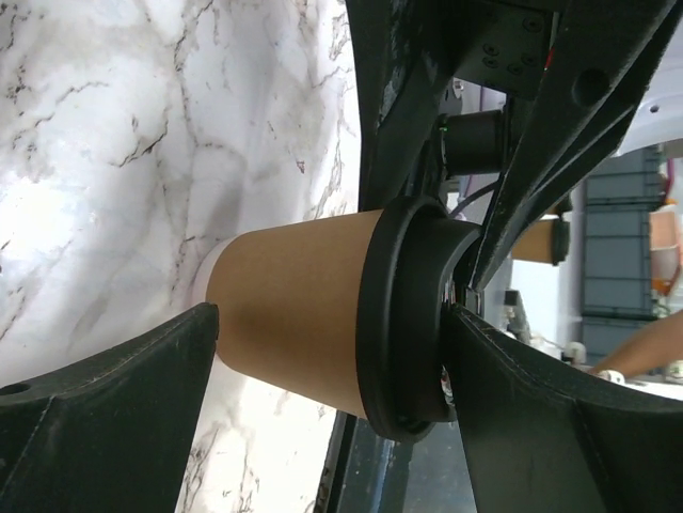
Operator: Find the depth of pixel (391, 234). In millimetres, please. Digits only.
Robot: 128
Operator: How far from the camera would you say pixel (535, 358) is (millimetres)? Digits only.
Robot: 94
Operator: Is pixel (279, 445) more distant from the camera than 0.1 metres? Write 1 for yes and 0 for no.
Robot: 1
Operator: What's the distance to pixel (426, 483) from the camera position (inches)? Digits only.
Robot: 17.4
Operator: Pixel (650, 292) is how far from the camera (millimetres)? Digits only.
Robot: 2322
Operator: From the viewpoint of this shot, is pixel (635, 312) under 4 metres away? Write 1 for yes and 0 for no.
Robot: 1
